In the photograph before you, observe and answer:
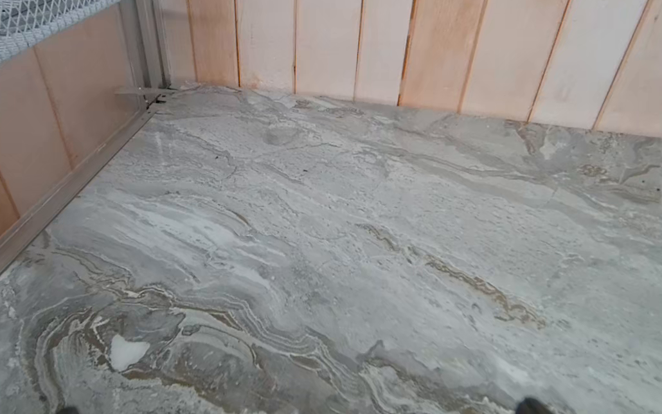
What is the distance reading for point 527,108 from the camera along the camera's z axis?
1.520ft

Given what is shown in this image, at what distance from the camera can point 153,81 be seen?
1.612ft

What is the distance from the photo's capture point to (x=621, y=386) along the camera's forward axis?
9.38 inches

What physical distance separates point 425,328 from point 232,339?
4.27 inches

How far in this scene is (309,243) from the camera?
296 millimetres

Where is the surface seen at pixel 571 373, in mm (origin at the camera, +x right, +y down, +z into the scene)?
(123, 80, 242)

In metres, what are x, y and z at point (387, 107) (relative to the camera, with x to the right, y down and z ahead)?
(0.055, -0.096, 0.445)

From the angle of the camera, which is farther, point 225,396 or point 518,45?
point 518,45

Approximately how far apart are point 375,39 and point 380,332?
305 mm

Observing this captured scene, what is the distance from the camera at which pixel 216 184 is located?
33.7 cm

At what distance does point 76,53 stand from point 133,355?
301 millimetres

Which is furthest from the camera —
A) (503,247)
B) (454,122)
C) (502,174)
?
(454,122)

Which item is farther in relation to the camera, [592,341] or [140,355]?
[592,341]

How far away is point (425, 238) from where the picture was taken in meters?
0.308

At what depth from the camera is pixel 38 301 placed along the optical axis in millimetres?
247

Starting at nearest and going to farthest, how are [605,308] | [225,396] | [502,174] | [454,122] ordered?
[225,396] < [605,308] < [502,174] < [454,122]

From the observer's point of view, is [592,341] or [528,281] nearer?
[592,341]

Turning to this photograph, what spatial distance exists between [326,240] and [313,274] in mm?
30

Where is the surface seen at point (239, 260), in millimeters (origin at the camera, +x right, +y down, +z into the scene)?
(-61, 32, 282)

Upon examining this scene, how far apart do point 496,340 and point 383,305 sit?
0.208 feet

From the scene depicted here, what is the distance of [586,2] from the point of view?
0.405 meters

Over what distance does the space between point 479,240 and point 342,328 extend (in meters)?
0.121

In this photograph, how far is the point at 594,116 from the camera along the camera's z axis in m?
0.458
